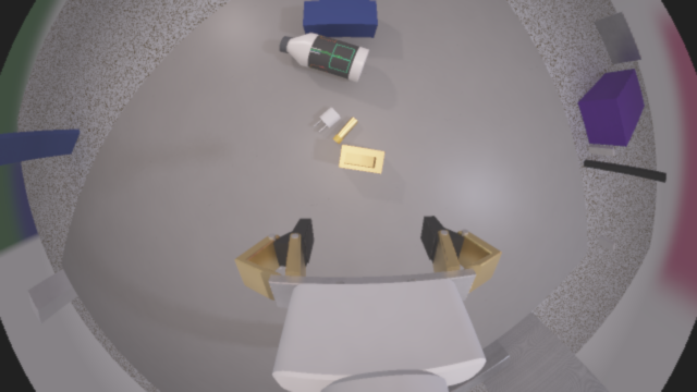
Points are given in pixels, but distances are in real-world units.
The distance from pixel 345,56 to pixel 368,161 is 172 mm.
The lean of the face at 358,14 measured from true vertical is 90°.
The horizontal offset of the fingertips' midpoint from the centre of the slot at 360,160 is 42 mm.
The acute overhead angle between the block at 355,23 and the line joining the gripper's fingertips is 0°.
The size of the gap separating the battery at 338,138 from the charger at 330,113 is 12 mm.
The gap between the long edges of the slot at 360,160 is 18 mm.
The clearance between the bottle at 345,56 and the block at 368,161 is 107 mm.
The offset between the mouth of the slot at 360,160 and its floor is 22 mm.
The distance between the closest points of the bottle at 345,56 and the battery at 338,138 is 59 mm.
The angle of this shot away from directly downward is 12°.
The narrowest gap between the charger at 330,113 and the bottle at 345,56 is 54 mm.
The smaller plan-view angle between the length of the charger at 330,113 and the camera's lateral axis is 41°.
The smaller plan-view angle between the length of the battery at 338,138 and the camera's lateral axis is 49°.
